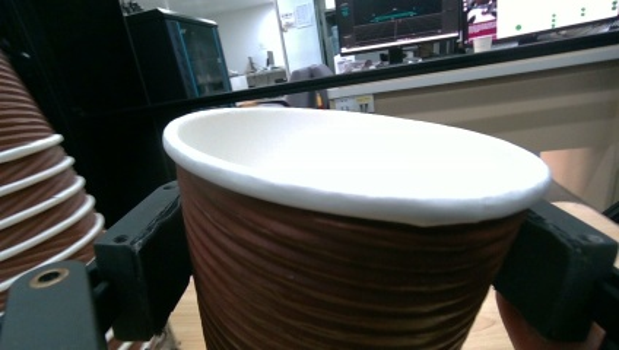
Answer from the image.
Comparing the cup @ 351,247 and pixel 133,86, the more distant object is pixel 133,86.
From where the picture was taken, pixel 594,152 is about 56.0 inches away.
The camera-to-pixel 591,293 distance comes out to 2.5 inches.
